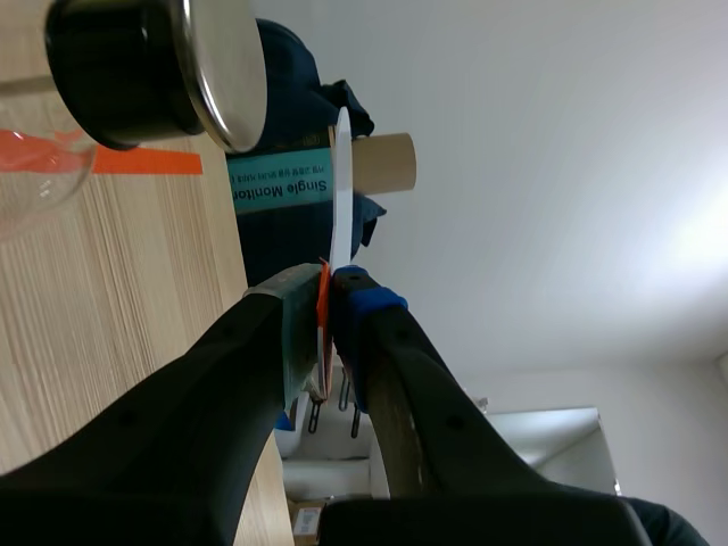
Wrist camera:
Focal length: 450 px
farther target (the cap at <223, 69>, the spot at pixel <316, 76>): spot at pixel <316, 76>
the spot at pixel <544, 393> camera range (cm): 247.2
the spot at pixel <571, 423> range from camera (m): 2.496
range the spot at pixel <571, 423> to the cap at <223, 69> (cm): 281.1
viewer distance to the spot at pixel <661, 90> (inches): 40.5
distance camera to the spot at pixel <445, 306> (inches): 74.0
